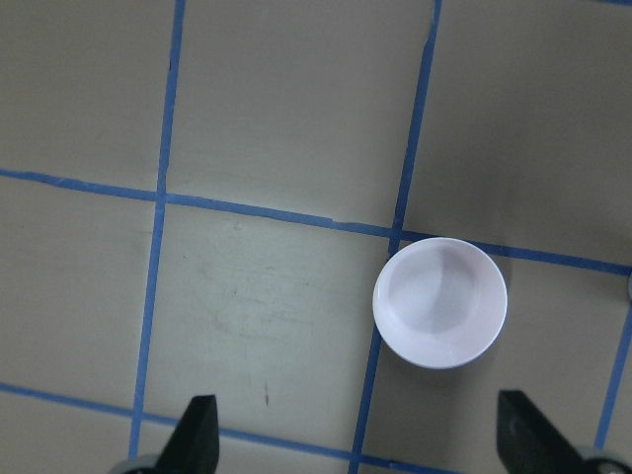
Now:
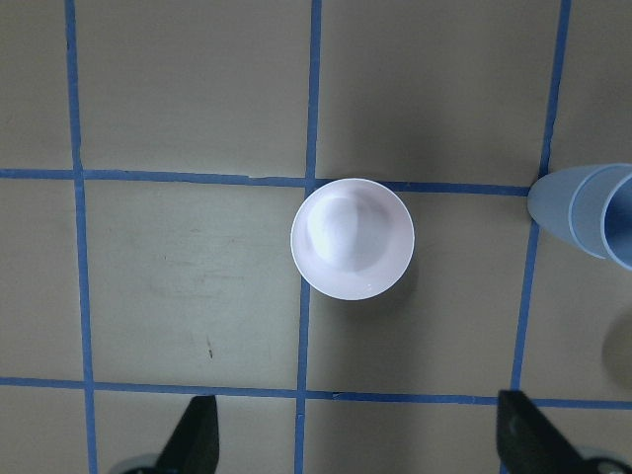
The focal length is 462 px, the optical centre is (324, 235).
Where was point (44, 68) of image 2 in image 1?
[145, 89]
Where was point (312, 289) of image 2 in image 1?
[383, 347]
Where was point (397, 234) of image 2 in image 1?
[484, 300]
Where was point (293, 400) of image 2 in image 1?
[346, 463]
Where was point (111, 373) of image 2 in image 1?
[160, 405]
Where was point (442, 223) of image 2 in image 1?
[533, 294]
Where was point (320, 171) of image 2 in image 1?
[408, 223]
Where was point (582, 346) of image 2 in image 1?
out of view
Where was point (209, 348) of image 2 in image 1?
[266, 393]
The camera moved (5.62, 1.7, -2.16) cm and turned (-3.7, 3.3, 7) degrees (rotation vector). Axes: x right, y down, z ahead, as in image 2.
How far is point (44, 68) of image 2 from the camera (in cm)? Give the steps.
Same point in image 1: (145, 89)
Lens distortion: small
Corrected for the turn = (145, 89) rotated by (3.7, -3.3, -7) degrees = (90, 77)
Shift in x = 90 - 44 = 46 px
Pixels from centre = 90 - 324 = -234 px
Depth = (focal length * move right - pixels from centre * move ahead) / shift = (462 * 5.62 - (-234) * (-2.16)) / 46 = (2596.44 - 505.44) / 46 = 2091 / 46 = 45.5 cm
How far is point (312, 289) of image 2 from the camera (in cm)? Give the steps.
Same point in image 1: (383, 347)
Lens distortion: small
Corrected for the turn = (383, 347) rotated by (3.7, -3.3, -7) degrees = (367, 309)
Shift in x = 367 - 312 = 55 px
Pixels from centre = 367 - 324 = 43 px
Depth = (focal length * move right - pixels from centre * move ahead) / shift = (462 * 5.62 - 43 * (-2.16)) / 55 = (2596.44 - (-92.88)) / 55 = 2689.32 / 55 = 48.9 cm
